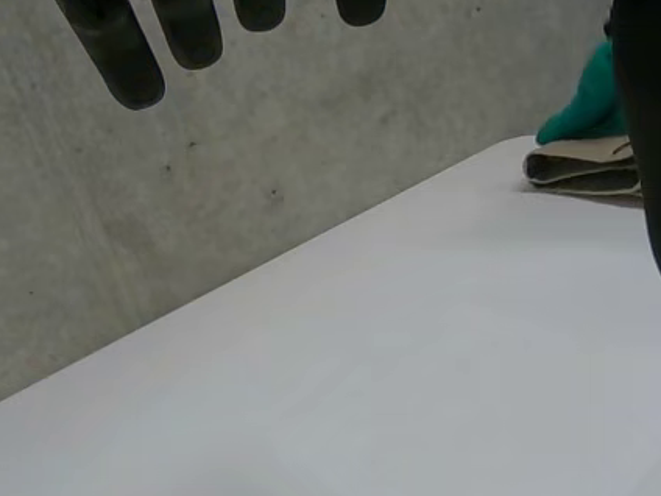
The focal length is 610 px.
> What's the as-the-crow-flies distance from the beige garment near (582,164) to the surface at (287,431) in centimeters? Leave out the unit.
41.7
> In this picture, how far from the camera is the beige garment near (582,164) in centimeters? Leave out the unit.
62.5
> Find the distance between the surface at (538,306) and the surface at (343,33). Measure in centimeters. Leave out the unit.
49.0
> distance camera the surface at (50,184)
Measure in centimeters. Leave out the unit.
63.6
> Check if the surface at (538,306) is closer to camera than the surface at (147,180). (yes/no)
Yes.
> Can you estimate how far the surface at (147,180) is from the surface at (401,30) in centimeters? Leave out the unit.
41.4
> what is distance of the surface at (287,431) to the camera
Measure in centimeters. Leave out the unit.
41.9
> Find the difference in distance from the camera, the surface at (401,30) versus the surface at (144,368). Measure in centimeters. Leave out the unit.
25.8
